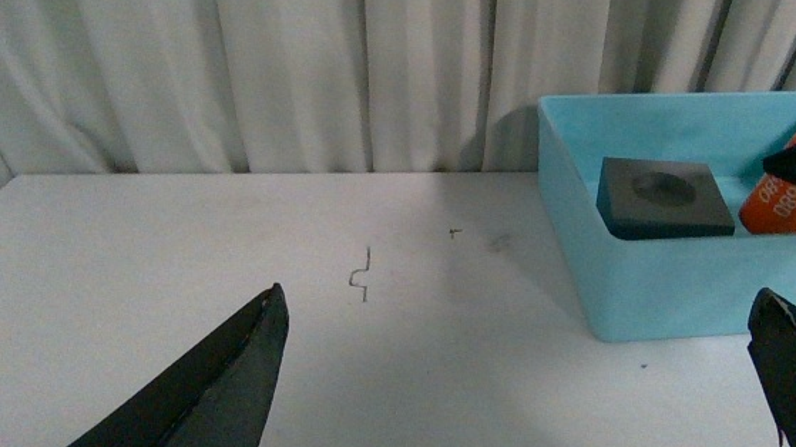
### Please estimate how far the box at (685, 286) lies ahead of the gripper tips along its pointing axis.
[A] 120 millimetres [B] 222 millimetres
[B]

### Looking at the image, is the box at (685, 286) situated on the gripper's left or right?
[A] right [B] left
[A]

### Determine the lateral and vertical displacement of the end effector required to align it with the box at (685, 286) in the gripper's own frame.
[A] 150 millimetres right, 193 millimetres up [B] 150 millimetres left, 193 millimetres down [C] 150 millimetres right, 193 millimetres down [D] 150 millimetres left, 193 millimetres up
[C]

